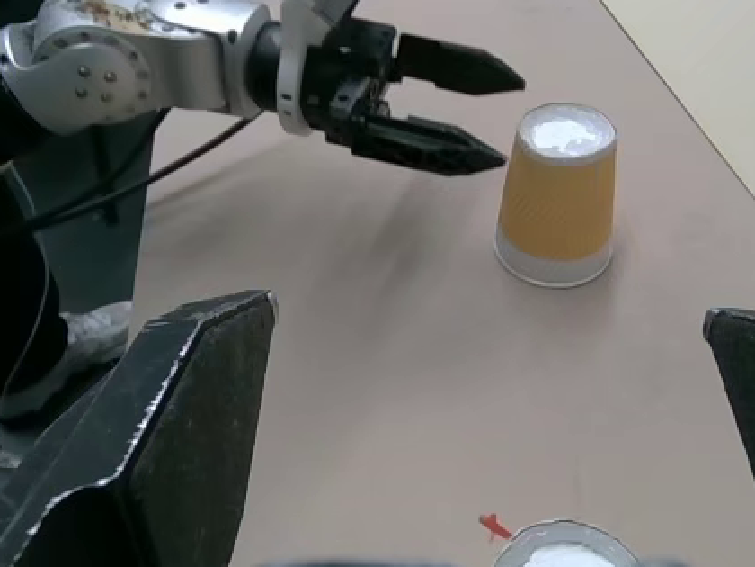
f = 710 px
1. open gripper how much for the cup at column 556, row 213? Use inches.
About 2.3 inches.
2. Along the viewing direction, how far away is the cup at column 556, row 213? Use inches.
About 14.6 inches.
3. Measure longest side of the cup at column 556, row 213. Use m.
About 0.099 meters.
